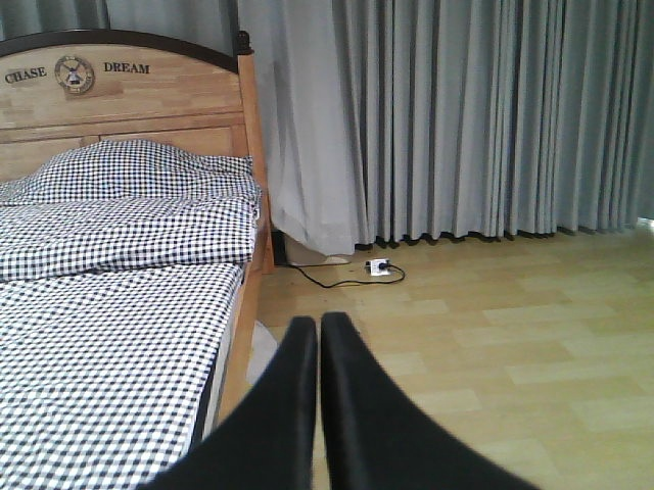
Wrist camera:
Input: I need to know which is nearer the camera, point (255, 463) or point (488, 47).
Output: That would be point (255, 463).
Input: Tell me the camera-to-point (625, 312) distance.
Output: Roughly 199 centimeters.
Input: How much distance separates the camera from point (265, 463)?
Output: Roughly 6 centimeters from the viewpoint.
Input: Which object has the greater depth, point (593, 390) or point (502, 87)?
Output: Point (502, 87) is deeper.
